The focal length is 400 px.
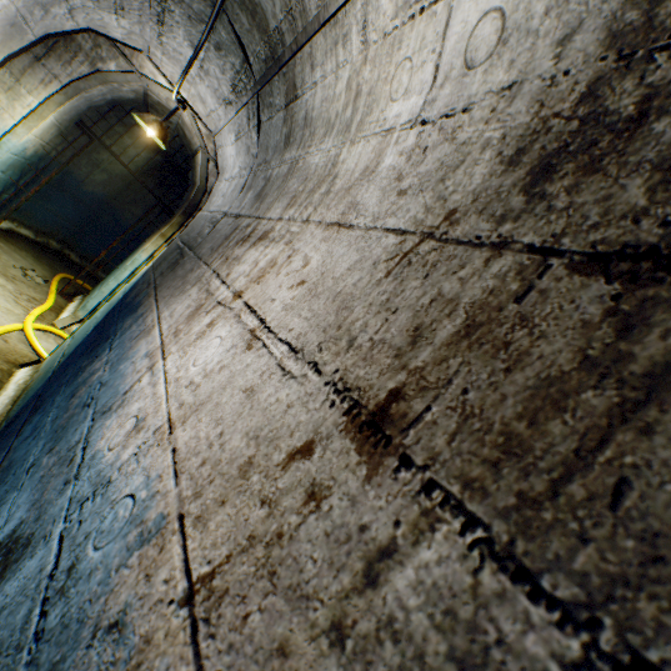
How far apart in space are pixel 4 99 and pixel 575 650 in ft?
21.3

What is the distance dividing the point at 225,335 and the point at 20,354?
410 centimetres

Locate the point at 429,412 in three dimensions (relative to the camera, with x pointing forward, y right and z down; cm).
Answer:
(49, 12, 10)

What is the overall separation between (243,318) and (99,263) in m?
9.79

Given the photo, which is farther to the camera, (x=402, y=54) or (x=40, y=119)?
(x=40, y=119)

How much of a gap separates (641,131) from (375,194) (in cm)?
62

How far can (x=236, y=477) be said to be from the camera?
65cm

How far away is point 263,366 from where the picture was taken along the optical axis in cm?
87

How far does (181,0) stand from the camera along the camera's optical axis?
2.64 metres

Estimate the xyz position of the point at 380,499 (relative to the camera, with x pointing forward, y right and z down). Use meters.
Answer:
(0.45, 0.05, 0.19)

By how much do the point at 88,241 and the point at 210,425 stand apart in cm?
987

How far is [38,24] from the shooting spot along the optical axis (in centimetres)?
306

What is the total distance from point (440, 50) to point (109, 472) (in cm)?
135

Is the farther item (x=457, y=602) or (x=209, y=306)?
(x=209, y=306)

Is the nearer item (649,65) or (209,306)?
(649,65)

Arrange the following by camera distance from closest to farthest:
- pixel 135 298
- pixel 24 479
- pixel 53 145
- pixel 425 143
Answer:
pixel 425 143 < pixel 24 479 < pixel 135 298 < pixel 53 145

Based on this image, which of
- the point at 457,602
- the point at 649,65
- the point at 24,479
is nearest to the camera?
the point at 457,602

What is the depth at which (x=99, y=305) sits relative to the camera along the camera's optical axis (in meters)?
5.59

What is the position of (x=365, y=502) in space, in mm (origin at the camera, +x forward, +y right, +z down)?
(459, 36, 195)

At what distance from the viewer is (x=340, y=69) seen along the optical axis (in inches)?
62.4

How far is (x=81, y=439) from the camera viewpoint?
53.1 inches

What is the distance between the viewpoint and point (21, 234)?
7.49 meters

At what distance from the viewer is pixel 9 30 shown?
2.91m
